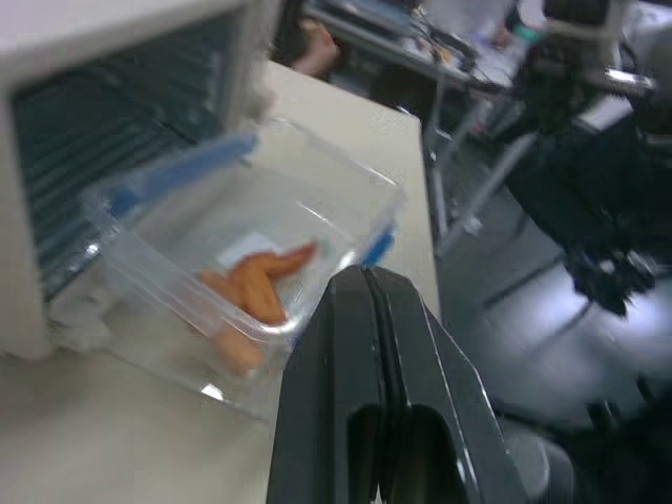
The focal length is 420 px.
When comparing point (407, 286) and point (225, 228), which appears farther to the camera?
point (225, 228)

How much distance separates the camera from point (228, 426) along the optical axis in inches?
10.10

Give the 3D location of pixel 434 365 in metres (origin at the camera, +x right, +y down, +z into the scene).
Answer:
(0.015, 0.018, 0.064)

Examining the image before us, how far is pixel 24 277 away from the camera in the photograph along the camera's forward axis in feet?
0.694

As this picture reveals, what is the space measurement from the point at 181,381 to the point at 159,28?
20.2 centimetres

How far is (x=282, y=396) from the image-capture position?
0.064 metres

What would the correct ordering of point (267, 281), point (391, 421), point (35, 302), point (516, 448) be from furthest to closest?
point (516, 448) → point (267, 281) → point (35, 302) → point (391, 421)

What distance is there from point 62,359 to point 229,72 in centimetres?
24.9

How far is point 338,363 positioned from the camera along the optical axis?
0.063m

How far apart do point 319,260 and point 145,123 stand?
203mm

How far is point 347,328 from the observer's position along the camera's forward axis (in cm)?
6.9

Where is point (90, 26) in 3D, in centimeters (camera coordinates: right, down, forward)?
(-9.8, -9.1, 16.4)

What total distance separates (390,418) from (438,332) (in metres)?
0.018

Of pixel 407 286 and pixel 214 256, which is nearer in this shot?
pixel 407 286

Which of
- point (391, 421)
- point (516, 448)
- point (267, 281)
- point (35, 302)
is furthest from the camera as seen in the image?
point (516, 448)

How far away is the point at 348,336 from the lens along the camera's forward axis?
6.8 centimetres

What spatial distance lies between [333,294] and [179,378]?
8.79 inches

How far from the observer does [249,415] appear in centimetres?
26.4

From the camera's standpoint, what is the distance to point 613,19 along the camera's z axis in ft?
0.912

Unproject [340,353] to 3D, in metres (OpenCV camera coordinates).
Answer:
(0.001, 0.016, 0.065)

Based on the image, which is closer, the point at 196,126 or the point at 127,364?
the point at 127,364

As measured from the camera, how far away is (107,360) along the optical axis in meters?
0.256

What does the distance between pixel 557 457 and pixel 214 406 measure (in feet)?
1.220
